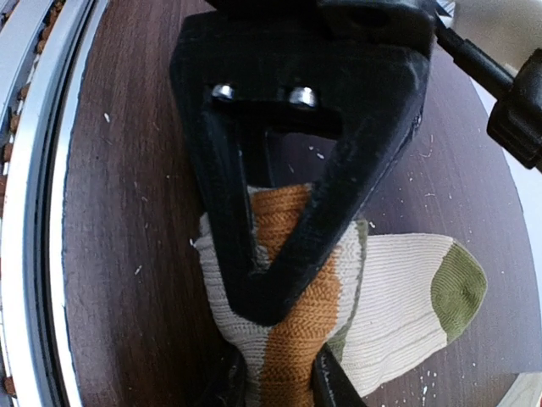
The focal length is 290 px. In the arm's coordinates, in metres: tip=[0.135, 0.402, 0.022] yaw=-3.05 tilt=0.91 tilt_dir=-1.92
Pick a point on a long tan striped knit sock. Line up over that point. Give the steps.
Long tan striped knit sock: pixel (417, 303)
Spot straight below the gripper: (279, 356)
Offset right in the image ≈ 0.097 m
Offset up in the image ≈ 0.016 m
Image right, in the arm's axes = (cos(yaw), sin(yaw)) = (cos(-3.05), sin(-3.05)) = (-0.996, -0.091)
Image up, in the arm's axes = (-sin(yaw), cos(yaw)) = (0.091, -0.996)
Move = offset right × image right + offset up × image up = 0.097 × (-0.996, -0.091) + 0.016 × (0.091, -0.996) = (-0.095, -0.025) m
Goal = tip + move = (0.135, 0.402) + (-0.095, -0.025) = (0.040, 0.377) m
Distance to move = √((-0.095)² + (-0.025)²) = 0.098 m
Lined up before the move (within 0.02 m)? 0.098 ≥ 0.02, so no
